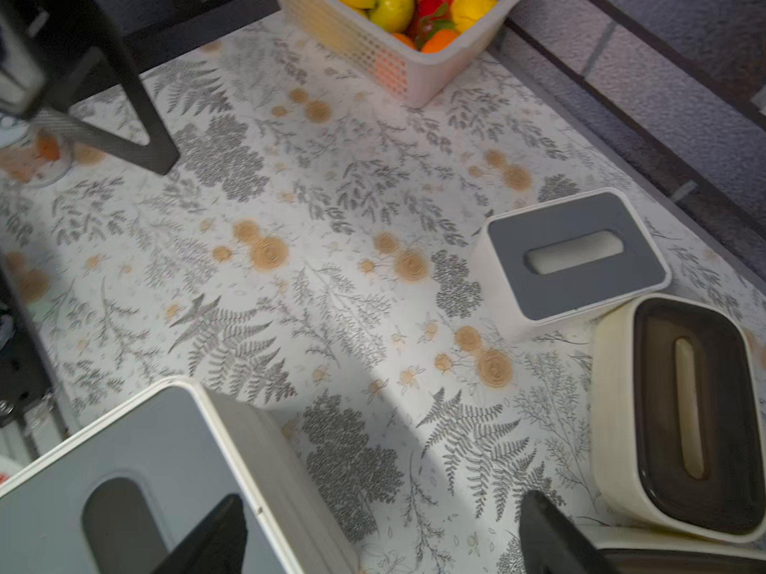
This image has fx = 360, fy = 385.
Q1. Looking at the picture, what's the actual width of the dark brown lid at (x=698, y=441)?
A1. The dark brown lid at (x=698, y=441) is approximately 11.5 cm in width.

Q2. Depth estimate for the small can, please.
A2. From the viewpoint of this photo, the small can is 40.8 cm away.

